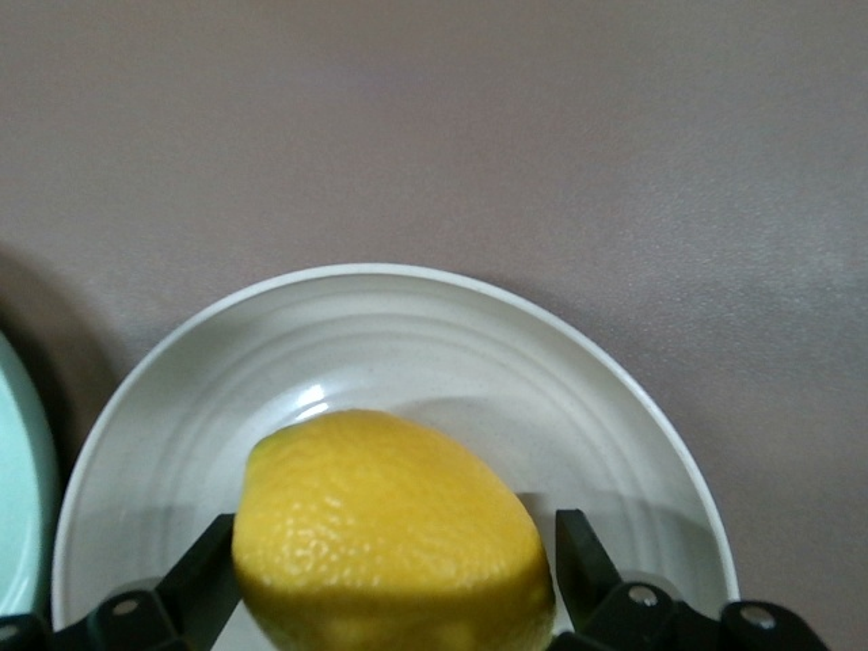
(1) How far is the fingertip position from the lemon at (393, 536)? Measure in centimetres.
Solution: 5 cm
